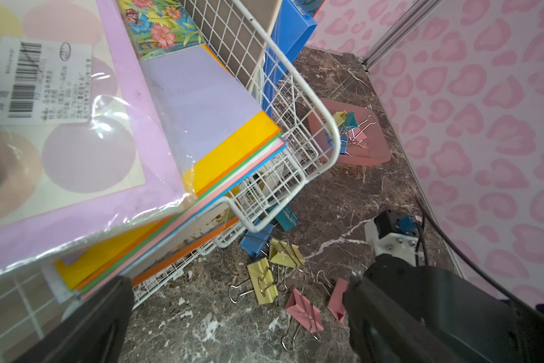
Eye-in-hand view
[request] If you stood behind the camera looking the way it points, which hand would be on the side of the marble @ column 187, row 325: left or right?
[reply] left
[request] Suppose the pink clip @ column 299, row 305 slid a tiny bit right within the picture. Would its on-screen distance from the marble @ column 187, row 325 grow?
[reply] yes
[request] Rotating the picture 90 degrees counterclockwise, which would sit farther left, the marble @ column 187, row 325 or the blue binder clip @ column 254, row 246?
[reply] the blue binder clip
